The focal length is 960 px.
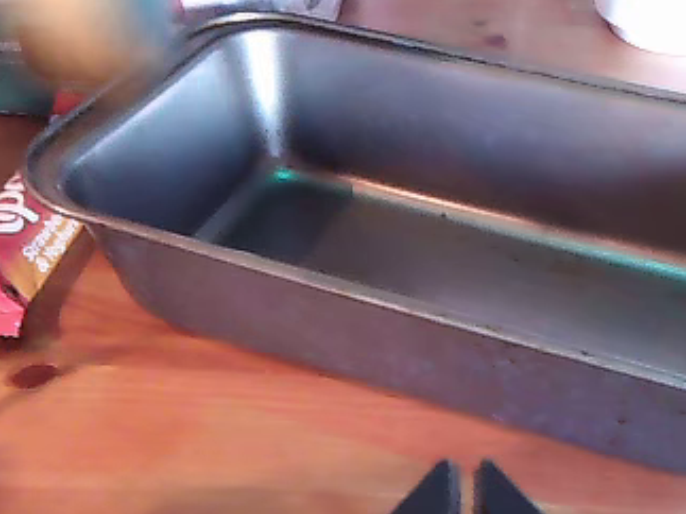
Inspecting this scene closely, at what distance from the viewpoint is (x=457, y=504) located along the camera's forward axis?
0.11 meters

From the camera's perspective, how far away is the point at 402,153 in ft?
1.34

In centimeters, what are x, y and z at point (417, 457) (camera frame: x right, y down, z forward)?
(2.4, 6.5, 30.8)

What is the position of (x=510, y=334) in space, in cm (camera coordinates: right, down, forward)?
(4.6, 2.1, 25.9)

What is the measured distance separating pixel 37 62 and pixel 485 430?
274mm

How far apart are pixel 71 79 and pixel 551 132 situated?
0.733 feet

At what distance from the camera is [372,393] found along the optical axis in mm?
331

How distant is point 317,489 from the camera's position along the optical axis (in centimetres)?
30.0

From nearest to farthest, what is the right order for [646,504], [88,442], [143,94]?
[646,504], [88,442], [143,94]

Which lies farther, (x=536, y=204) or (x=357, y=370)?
(x=536, y=204)

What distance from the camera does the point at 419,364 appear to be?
29.9 cm

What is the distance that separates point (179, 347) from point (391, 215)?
10.8cm

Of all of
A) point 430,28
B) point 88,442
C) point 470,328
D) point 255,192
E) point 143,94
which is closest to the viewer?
point 470,328

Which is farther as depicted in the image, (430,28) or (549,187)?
(430,28)

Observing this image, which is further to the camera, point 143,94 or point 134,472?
point 143,94

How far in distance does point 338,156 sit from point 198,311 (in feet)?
0.38

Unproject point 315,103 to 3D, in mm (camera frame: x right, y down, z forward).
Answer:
(-11, -65, 416)

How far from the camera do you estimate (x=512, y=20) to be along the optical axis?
21.78 inches

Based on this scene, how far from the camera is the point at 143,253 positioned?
31.9cm

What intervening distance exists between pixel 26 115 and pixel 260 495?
259mm

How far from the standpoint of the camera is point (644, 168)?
36.2cm

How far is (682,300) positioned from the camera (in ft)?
1.18

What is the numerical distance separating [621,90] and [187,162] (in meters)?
0.17
